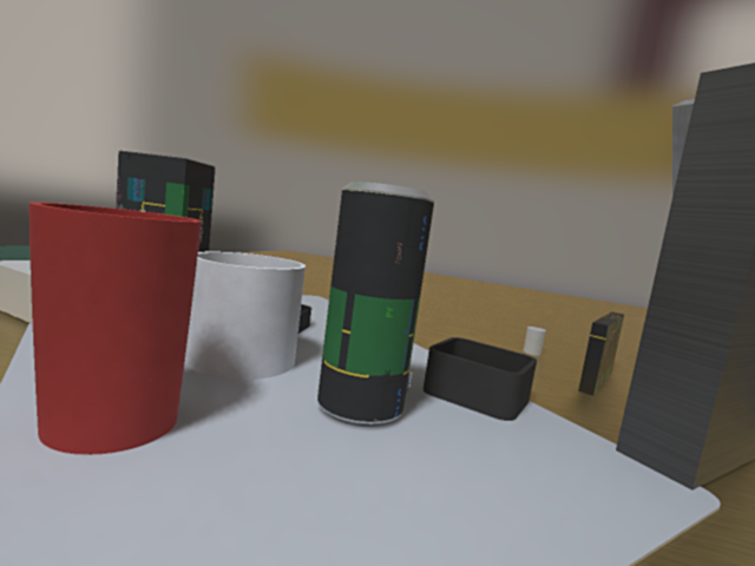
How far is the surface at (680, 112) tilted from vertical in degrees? 25°
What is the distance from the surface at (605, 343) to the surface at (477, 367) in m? 0.137 m
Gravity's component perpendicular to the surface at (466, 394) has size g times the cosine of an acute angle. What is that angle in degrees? 90°
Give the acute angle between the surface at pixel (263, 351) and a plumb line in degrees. 0°
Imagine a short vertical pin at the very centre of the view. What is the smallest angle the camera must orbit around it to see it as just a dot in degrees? 82°
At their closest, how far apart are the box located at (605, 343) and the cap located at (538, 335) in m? 0.054 m
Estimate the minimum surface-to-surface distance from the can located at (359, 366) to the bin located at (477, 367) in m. 0.033 m
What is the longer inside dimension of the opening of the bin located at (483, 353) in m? 0.060 m
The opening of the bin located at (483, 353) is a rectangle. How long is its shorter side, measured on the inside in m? 0.052 m
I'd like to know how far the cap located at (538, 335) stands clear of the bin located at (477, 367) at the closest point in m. 0.138 m
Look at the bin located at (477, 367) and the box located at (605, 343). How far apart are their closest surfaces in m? 0.066 m
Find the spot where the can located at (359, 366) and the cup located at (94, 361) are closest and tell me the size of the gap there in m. 0.071 m
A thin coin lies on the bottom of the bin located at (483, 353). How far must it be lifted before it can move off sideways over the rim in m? 0.028 m
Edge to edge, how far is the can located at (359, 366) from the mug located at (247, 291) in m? 0.043 m
